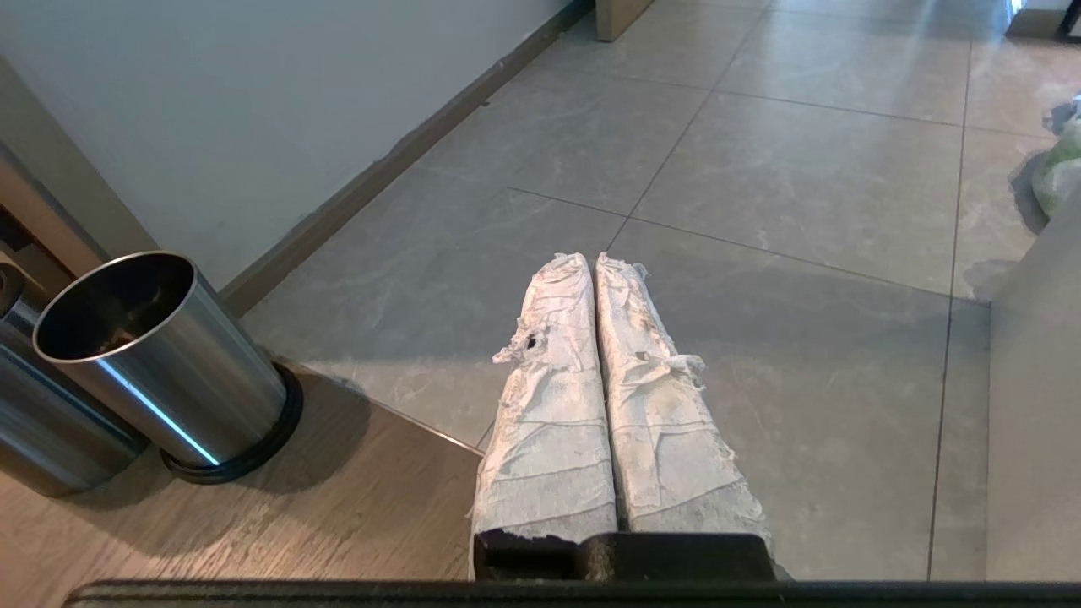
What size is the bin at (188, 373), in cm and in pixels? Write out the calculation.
Real size ≈ 36.1 cm
Opposite edges: (82, 278), (276, 451)
Apparent size = √((276 - 82)² + (451 - 278)²) = 260 px
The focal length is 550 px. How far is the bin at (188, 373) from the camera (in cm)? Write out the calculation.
Distance = focal length × real size / apparent size = 550 × 36.1 / 260 = 76.4 cm
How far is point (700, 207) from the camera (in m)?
1.175
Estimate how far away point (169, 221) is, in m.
0.916
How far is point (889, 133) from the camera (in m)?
1.288
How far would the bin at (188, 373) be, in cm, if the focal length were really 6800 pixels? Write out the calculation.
Distance = focal length × real size / apparent size = 6800 × 36.1 / 260 = 944.2 cm
